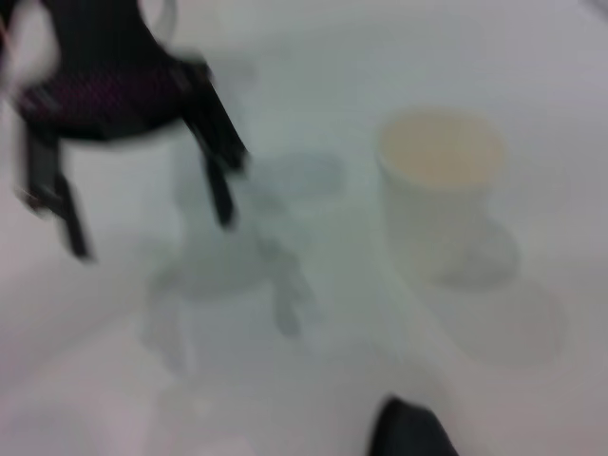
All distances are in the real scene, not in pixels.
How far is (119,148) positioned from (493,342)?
326mm

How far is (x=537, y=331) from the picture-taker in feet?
1.14

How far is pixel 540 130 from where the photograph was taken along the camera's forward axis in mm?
494

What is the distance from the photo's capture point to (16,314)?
35.5cm

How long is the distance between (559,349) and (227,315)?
0.648 feet

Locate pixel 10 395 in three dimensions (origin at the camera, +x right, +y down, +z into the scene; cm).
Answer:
(-16.2, 9.0, 31.5)

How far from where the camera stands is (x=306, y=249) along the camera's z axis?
15.47 inches

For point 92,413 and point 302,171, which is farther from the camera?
point 302,171

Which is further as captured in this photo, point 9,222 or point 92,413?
point 9,222

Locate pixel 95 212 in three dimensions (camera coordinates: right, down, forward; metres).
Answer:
(-0.157, -0.012, 0.422)

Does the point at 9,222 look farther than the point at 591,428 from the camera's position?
Yes

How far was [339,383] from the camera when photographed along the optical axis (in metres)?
0.32

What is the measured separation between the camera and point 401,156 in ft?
1.13

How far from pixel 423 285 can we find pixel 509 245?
0.243 ft

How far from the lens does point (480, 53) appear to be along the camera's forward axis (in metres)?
0.59

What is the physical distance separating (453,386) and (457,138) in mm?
144

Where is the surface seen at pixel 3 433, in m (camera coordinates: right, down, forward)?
(-0.158, 0.105, 0.299)

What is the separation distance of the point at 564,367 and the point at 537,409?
3.5 cm

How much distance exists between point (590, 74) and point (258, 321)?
420 millimetres

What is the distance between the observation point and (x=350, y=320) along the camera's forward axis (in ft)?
1.15

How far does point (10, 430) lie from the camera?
0.984 ft
